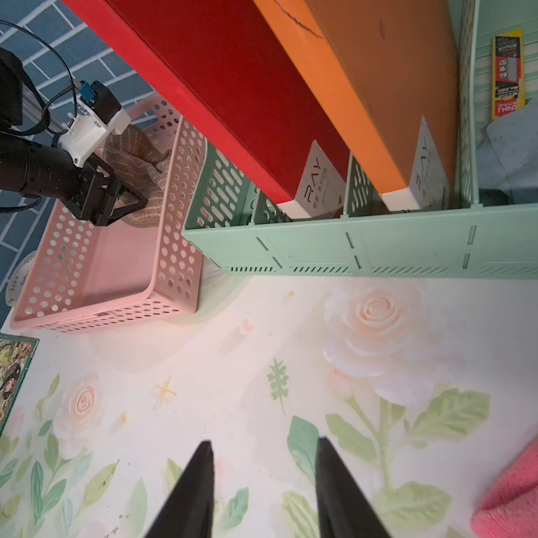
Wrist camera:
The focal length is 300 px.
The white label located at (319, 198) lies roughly 20.9 cm from the fingertips.
